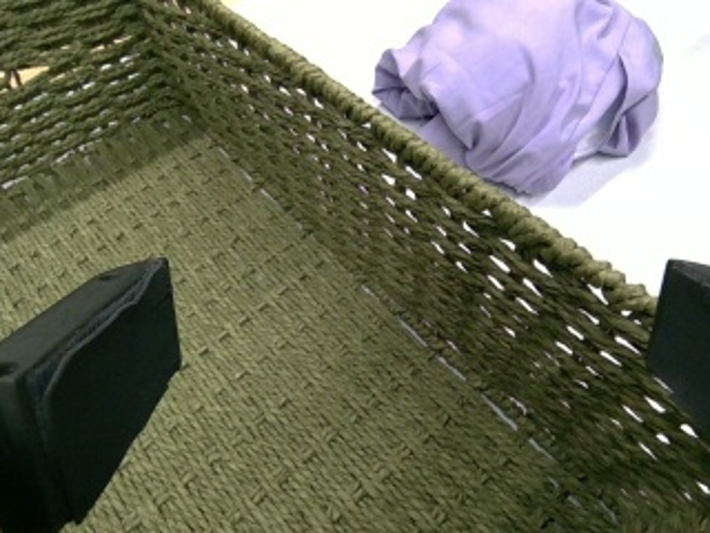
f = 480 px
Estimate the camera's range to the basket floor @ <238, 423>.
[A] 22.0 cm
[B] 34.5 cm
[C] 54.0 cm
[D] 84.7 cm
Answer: A
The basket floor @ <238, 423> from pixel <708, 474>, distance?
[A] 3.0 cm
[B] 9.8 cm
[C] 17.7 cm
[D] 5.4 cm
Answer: C
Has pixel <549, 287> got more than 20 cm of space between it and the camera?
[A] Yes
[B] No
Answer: B
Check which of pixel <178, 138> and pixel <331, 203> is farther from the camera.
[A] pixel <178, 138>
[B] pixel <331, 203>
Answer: A
